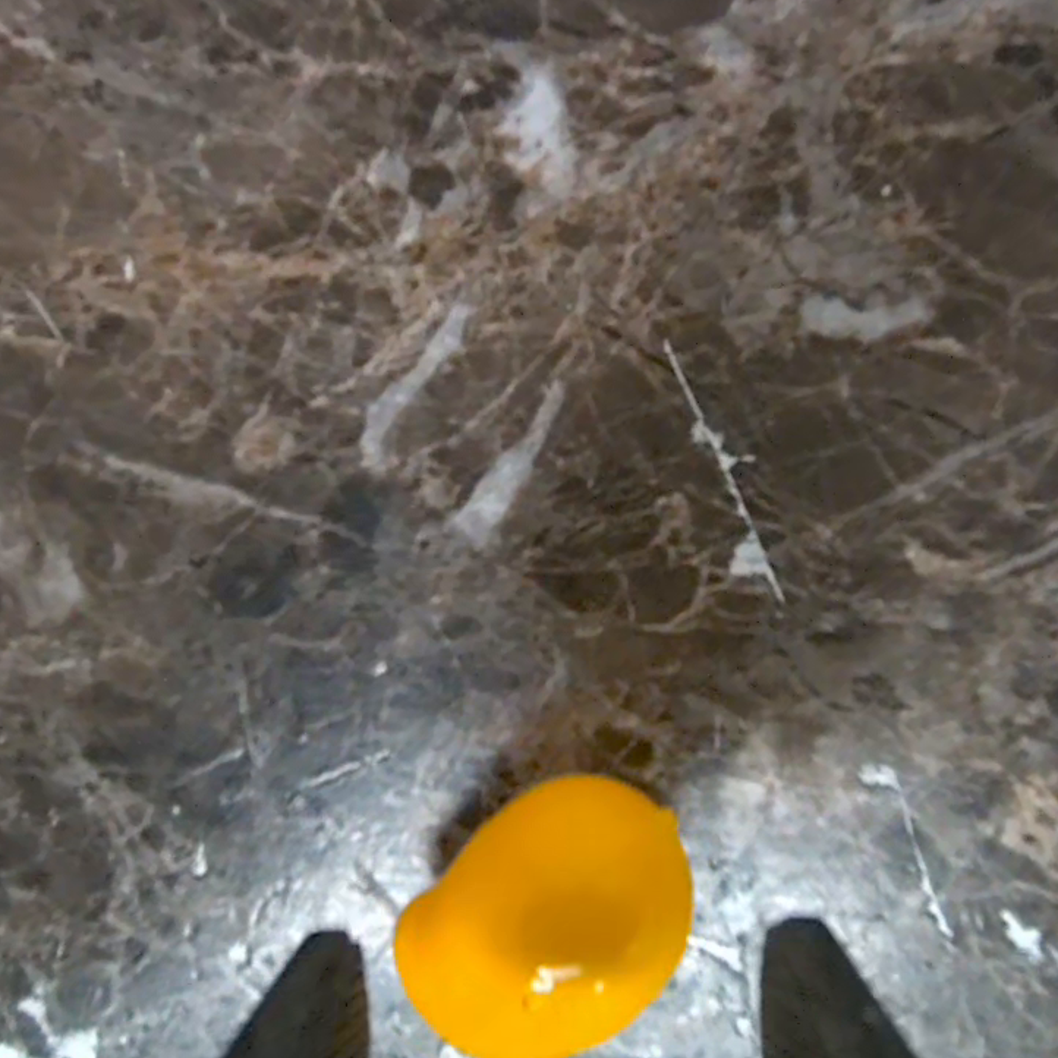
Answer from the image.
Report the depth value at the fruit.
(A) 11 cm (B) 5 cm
A

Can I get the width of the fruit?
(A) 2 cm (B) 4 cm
B

